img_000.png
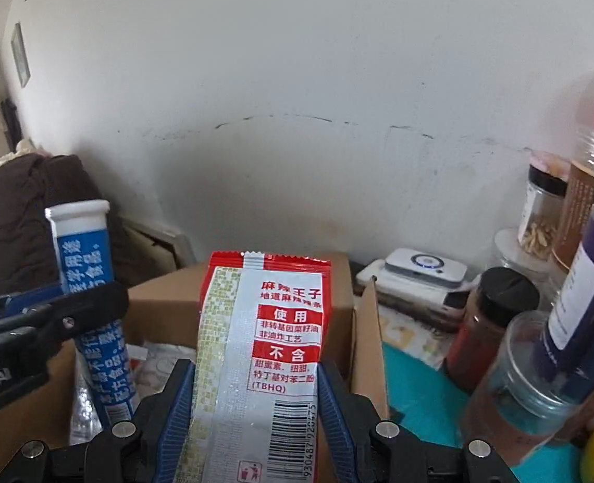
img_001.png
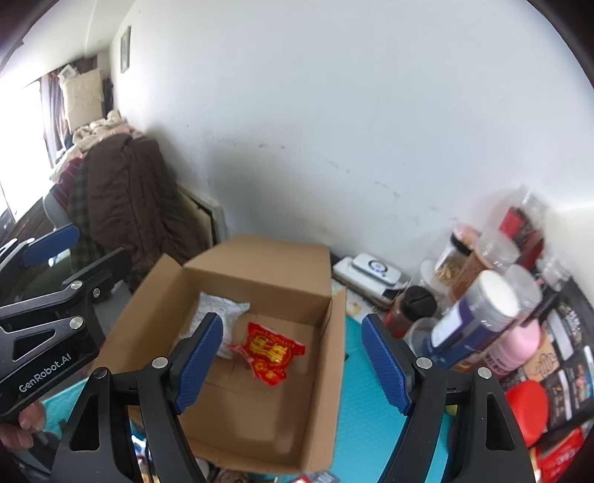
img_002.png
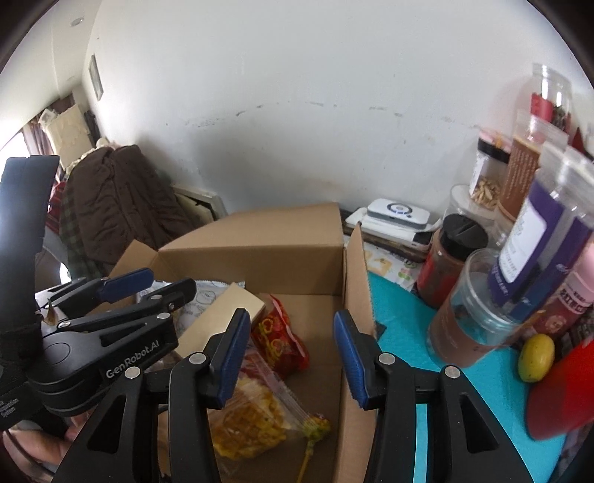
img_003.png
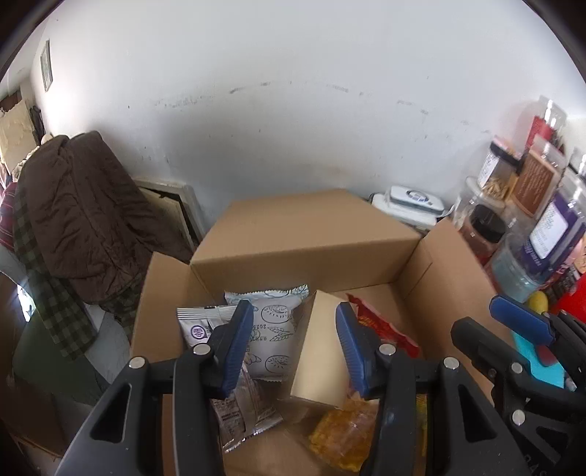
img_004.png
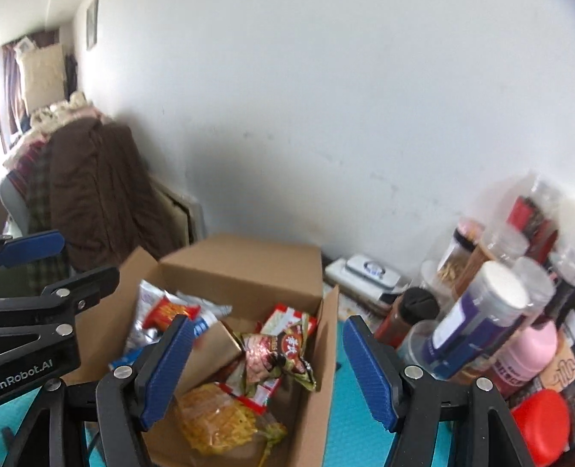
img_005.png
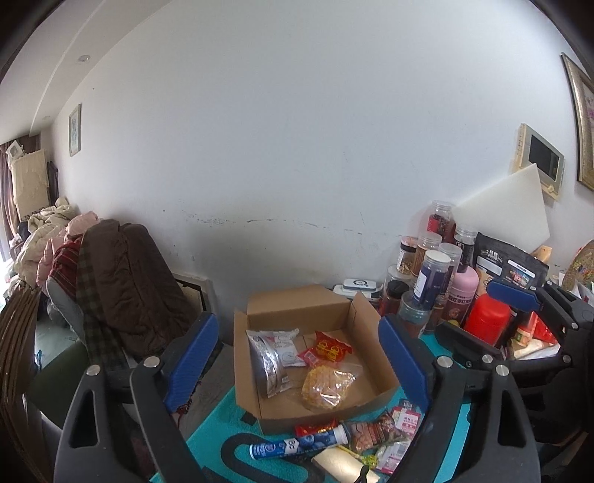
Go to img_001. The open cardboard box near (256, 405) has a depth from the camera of 26.2 cm.
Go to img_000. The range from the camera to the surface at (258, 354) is 11.5 cm.
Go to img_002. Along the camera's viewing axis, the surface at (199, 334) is 19.2 cm out.
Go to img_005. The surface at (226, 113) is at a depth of 59.6 cm.
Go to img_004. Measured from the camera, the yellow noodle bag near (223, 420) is 22.4 cm away.
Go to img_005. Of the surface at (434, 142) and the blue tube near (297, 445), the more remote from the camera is the surface at (434, 142).
